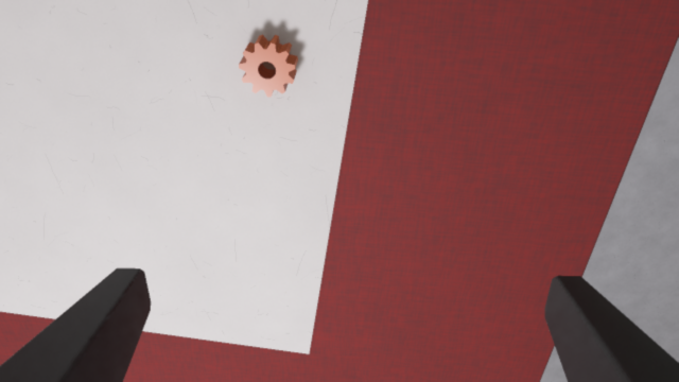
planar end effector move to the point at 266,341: 6 centimetres to the left, 22 centimetres down
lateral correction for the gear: Left
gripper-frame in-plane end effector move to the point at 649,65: 15 centimetres to the right, 0 centimetres up
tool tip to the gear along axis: 18 centimetres
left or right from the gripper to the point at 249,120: Left
